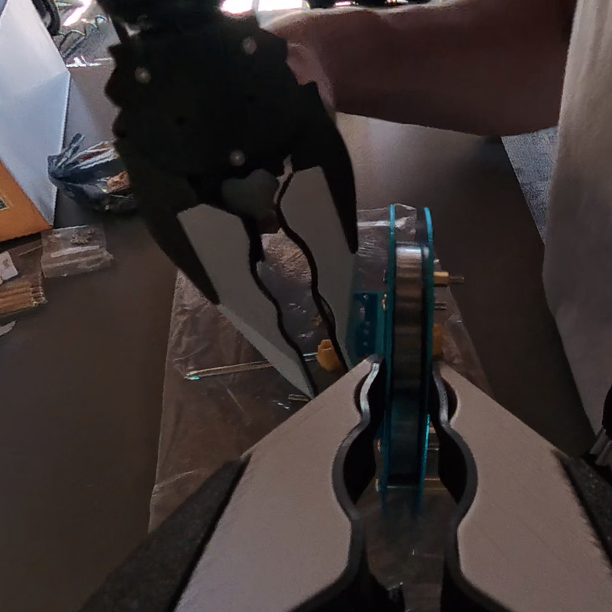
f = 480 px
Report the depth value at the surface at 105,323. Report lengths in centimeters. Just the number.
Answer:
34.2
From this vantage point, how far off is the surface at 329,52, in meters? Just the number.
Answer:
0.322
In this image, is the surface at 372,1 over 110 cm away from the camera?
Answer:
Yep.
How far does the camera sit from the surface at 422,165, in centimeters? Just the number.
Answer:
42.0
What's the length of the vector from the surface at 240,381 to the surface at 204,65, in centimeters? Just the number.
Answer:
14.5
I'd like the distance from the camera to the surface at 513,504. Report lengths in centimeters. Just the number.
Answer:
7.3
